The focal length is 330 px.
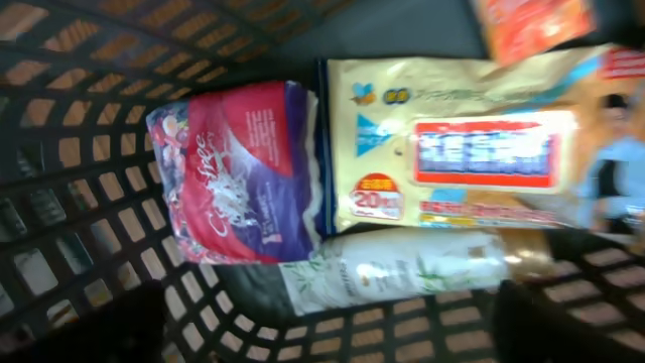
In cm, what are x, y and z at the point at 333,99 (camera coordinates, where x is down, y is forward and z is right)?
(-6.1, 24.2, 0.7)

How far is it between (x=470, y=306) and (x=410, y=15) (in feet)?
0.706

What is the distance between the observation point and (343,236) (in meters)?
0.271

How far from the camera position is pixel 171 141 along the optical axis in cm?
23.8

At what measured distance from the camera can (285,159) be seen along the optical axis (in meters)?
0.223

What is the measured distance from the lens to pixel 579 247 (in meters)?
0.232

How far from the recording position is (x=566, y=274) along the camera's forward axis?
0.733 ft

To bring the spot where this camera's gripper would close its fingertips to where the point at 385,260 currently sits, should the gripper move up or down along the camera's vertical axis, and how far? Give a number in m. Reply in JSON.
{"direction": "down", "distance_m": 0.026}

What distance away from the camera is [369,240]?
259mm

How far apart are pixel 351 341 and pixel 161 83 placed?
0.238 metres

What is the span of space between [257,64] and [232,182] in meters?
0.095

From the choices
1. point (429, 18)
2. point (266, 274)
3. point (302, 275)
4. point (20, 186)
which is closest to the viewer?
point (20, 186)

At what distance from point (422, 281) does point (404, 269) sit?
0.051ft

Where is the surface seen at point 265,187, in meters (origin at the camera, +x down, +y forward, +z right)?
(0.003, 0.228, -0.041)

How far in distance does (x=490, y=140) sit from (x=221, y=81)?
202 millimetres

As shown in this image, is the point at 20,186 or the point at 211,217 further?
the point at 211,217

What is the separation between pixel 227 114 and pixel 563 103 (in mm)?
208

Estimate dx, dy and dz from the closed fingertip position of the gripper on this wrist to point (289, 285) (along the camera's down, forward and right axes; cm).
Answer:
(6.1, 20.5, -3.0)

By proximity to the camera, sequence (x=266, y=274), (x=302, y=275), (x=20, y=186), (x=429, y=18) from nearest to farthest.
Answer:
(x=20, y=186)
(x=429, y=18)
(x=302, y=275)
(x=266, y=274)

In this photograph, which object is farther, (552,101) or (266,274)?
(266,274)

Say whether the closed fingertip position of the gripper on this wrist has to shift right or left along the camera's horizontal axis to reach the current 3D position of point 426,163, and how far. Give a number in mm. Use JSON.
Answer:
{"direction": "right", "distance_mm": 72}

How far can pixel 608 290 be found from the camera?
0.202 meters

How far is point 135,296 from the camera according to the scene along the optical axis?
8.2 cm

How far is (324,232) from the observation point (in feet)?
0.865

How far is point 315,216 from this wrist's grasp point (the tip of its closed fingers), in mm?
153

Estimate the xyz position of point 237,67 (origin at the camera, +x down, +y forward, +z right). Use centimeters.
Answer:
(-8.9, 25.1, -6.7)
